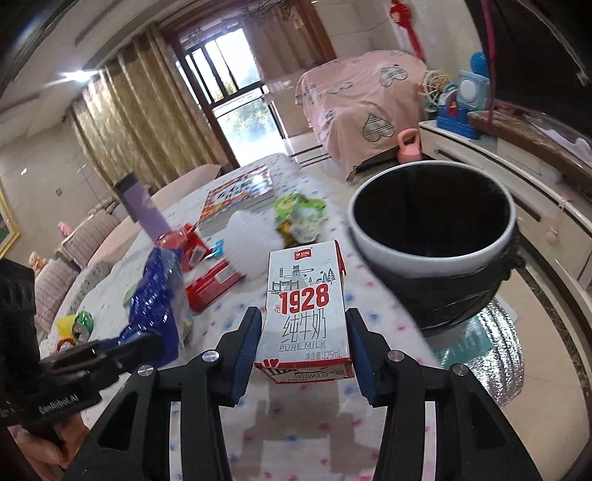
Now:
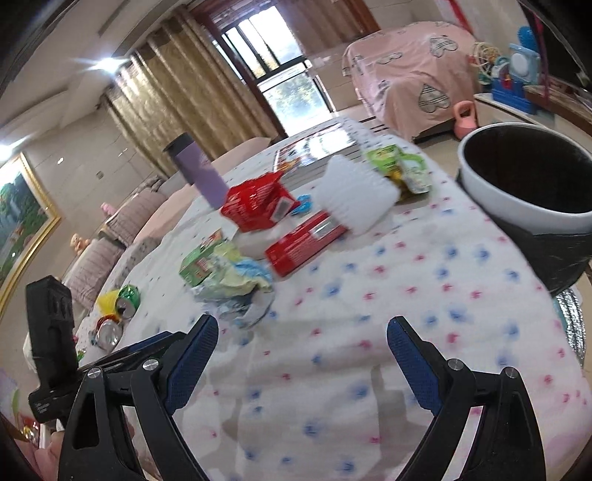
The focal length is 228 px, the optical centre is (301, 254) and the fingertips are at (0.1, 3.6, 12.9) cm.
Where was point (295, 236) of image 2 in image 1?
[204, 280]
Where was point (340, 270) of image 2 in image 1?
[235, 309]
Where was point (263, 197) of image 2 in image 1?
[180, 247]
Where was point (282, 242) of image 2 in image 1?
[194, 285]
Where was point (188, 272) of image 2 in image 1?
[129, 305]
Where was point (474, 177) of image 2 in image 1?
[354, 227]
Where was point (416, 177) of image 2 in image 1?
[310, 226]
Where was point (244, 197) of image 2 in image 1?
[167, 245]
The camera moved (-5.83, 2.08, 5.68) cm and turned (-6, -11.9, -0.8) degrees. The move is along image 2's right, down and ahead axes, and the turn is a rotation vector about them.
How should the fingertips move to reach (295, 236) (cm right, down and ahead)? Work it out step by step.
Match in image 1: (204, 280)
Lens distortion: too large to triangulate
Depth by eye ≈ 23.0 cm
Right of the camera = (x - centre x) · depth / focal length = (295 - 301) · 23.0 / 228 = -0.6 cm
Down from the camera = (y - centre y) · depth / focal length = (236 - 254) · 23.0 / 228 = -1.8 cm
From the fingertips = (right, down, depth) - fingertips = (-0.6, -1.8, 23.0) - (0.1, 3.6, 12.9) = (-0.7, -5.4, 10.1) cm
Between the fingers? no
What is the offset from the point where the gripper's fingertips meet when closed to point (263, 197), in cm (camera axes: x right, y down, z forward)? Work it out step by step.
Match in image 1: (180, 247)
Lens distortion: too large to triangulate
Depth by eye ≈ 23.2 cm
Right of the camera ≈ -3.9 cm
Down from the camera ≈ -6.0 cm
From the fingertips = (right, down, depth) - fingertips = (-3.9, -6.0, 23.2) - (0.1, 3.6, 12.9) = (-4.0, -9.6, 10.3) cm
Between the fingers? no
